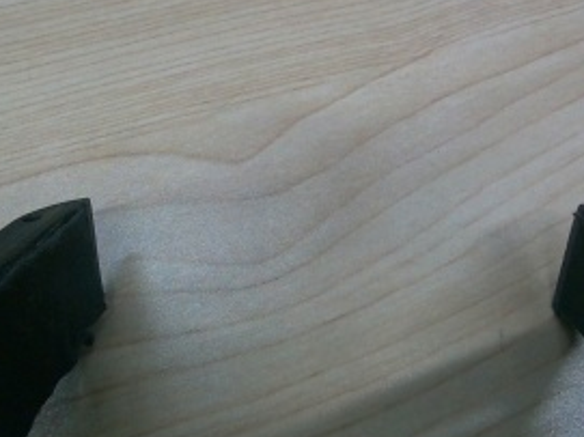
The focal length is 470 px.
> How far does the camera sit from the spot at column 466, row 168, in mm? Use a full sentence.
The spot at column 466, row 168 is at a depth of 110 millimeters.
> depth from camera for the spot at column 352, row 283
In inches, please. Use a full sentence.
Looking through the camera, the spot at column 352, row 283 is about 3.9 inches away.
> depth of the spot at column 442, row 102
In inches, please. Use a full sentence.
Measured from the camera, the spot at column 442, row 102 is 4.6 inches away.
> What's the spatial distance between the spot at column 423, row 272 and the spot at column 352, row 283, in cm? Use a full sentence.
Going straight from the spot at column 423, row 272 to the spot at column 352, row 283 covers 1.5 centimeters.
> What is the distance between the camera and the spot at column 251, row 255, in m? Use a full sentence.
From the lens, the spot at column 251, row 255 is about 0.101 meters away.
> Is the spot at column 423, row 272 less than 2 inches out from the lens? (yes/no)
No.
